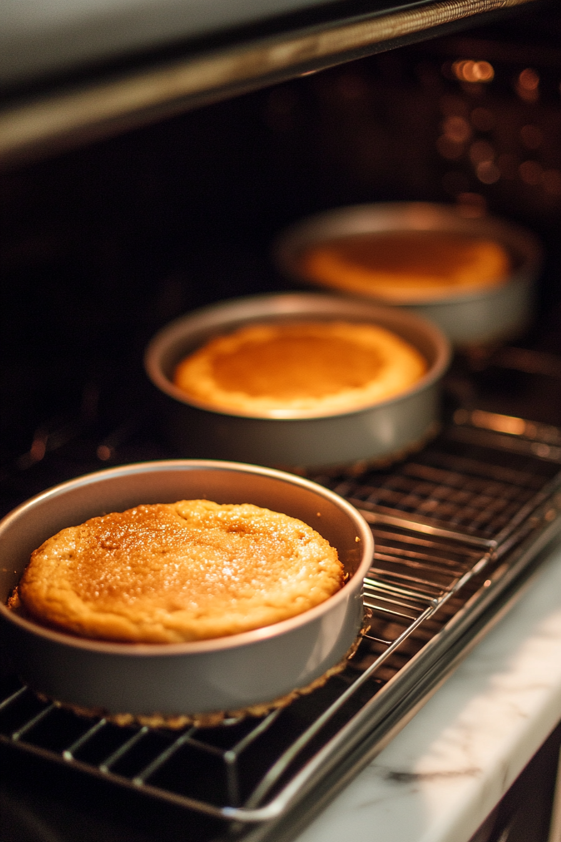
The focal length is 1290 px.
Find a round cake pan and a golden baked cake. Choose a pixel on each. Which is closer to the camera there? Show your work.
Round cake pan: at (308, 430), depth ≈ 81.6 cm
Golden baked cake: at (179, 573), depth ≈ 67.2 cm
Comparison: 67.2 < 81.6
Closer: golden baked cake
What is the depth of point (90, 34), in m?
0.545
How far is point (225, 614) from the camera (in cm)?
64.4
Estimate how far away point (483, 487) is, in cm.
84.6
